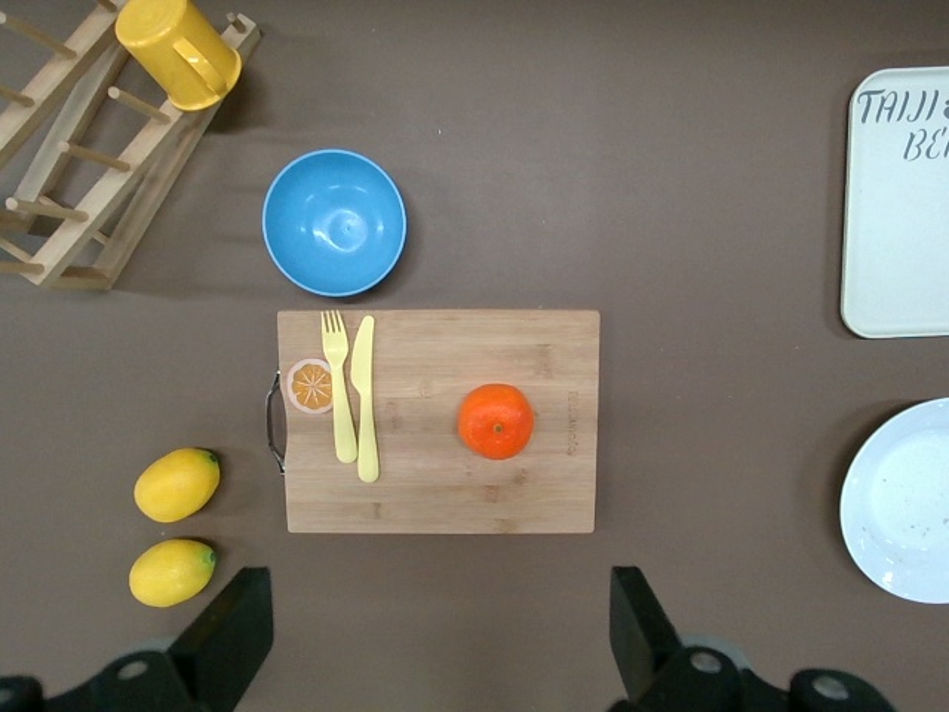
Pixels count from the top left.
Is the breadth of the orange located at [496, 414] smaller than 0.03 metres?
No
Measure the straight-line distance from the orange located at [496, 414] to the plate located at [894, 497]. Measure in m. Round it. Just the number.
0.45
